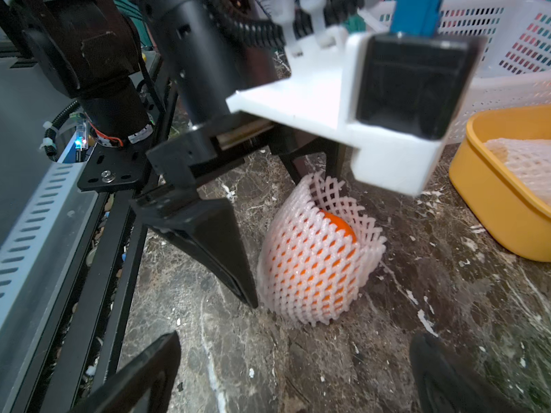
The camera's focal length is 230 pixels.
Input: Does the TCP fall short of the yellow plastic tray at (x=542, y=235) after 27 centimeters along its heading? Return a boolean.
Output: false
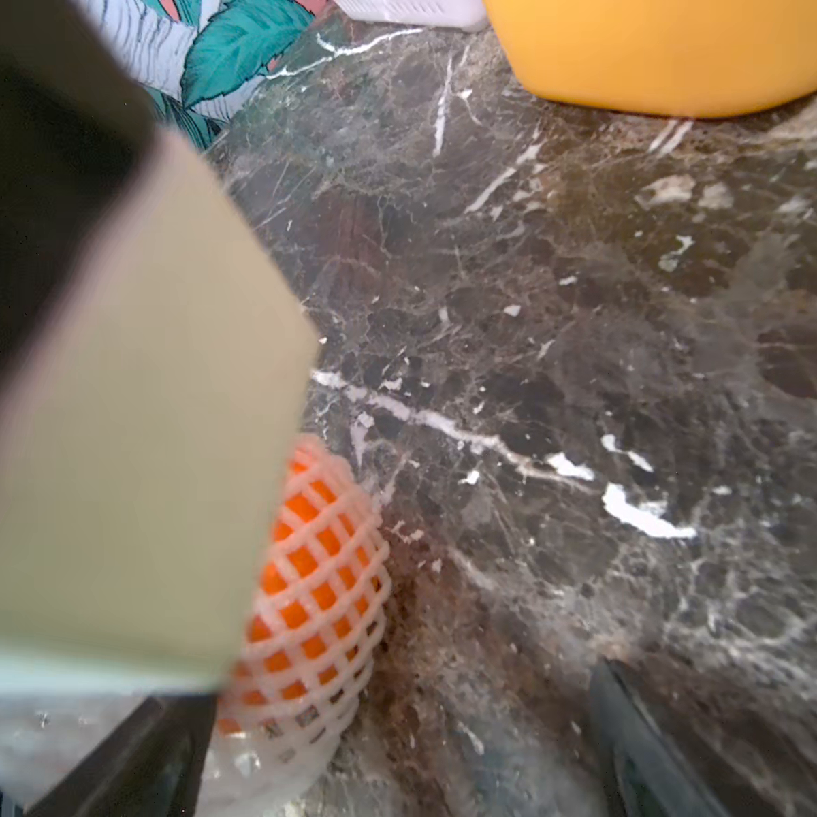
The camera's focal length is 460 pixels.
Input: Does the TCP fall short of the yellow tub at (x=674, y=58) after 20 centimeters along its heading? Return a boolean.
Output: false
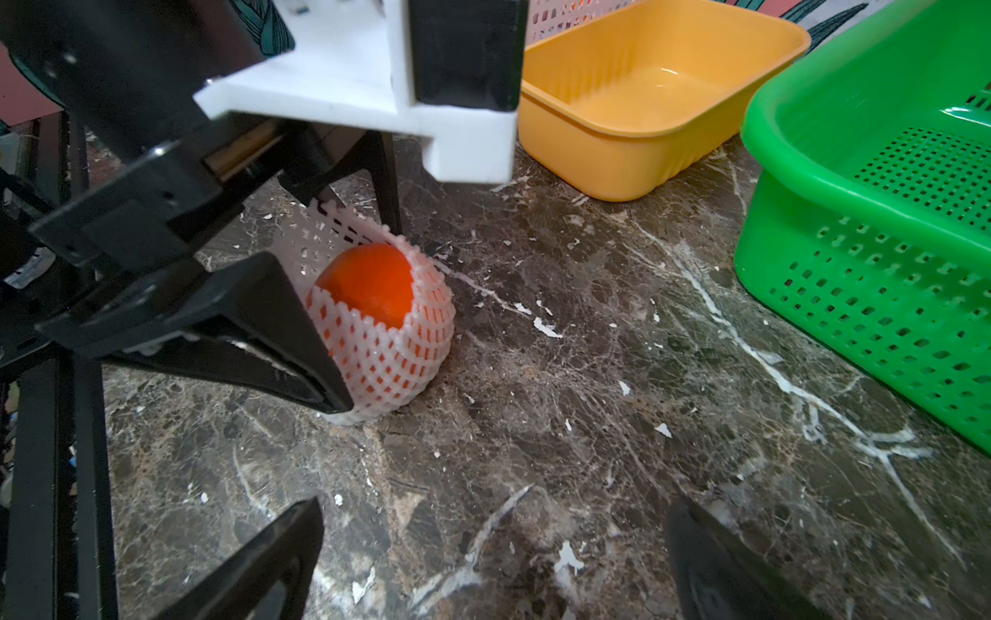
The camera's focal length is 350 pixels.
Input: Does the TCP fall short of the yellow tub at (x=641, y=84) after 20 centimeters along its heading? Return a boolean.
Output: true
